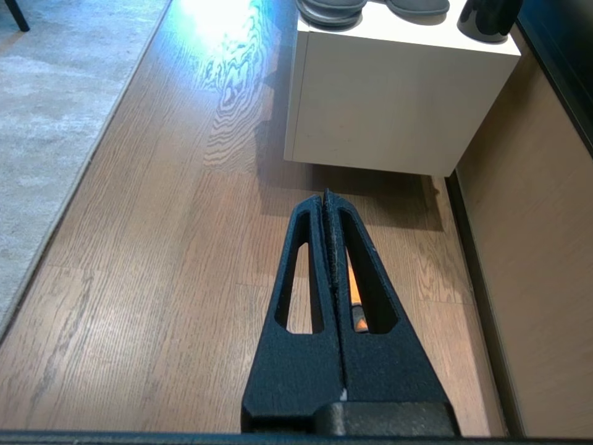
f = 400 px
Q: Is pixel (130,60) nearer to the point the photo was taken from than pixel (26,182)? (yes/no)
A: no
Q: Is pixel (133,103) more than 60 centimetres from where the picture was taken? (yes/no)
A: yes
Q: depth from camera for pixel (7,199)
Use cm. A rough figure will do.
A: ~85 centimetres
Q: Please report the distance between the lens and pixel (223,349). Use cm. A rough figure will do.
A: ~72 centimetres
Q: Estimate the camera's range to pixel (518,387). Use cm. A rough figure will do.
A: ~68 centimetres
